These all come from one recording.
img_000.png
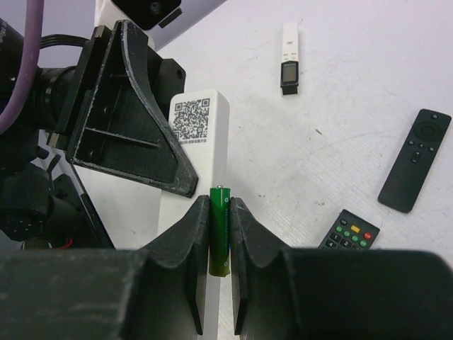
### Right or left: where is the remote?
Right

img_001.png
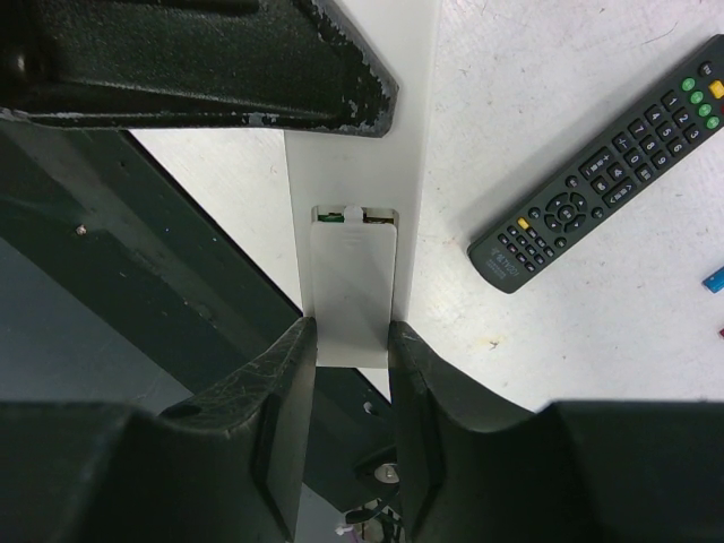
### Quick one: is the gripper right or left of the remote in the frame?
Left

